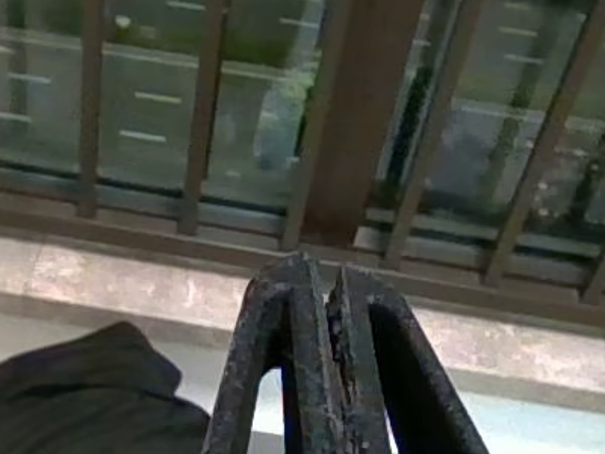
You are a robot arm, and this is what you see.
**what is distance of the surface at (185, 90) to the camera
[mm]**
1111mm

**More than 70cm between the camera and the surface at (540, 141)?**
Yes

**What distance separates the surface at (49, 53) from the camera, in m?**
1.090m

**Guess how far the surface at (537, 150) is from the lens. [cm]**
108.3cm

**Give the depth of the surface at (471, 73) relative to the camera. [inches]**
41.8in

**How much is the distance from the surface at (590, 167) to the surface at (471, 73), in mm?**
187mm

